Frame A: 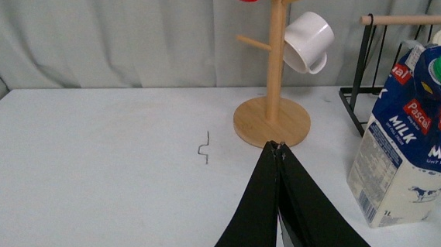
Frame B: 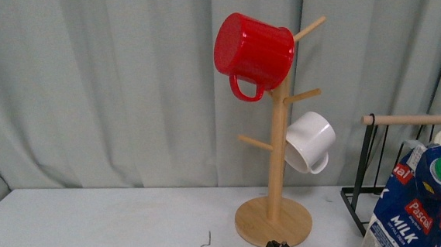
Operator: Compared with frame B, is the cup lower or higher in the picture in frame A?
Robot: Higher.
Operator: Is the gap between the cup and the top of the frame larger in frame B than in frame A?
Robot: Yes.
